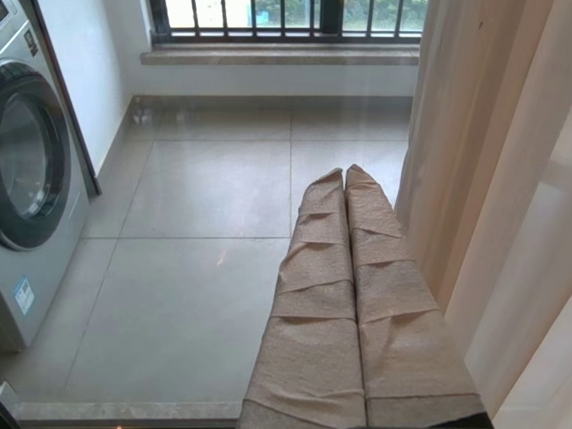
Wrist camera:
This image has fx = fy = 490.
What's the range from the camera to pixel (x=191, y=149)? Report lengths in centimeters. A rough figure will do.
194 centimeters.
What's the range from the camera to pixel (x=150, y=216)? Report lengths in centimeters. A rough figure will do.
The depth is 170 centimeters.
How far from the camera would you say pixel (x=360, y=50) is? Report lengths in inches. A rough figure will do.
I'd estimate 80 inches.
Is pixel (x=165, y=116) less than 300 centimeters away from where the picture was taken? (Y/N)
Y
